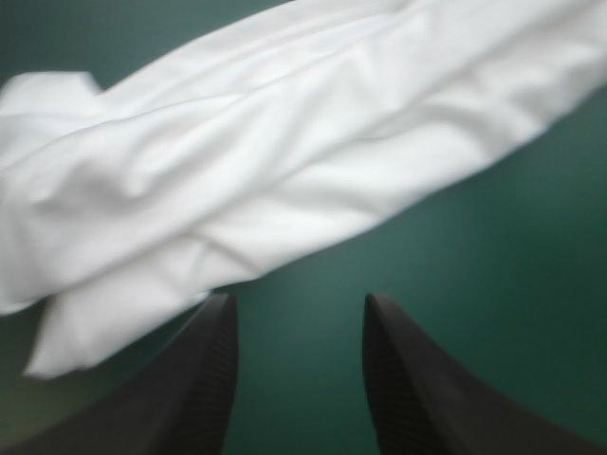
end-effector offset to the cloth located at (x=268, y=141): left 19 mm, up 6 mm, forward 181 mm
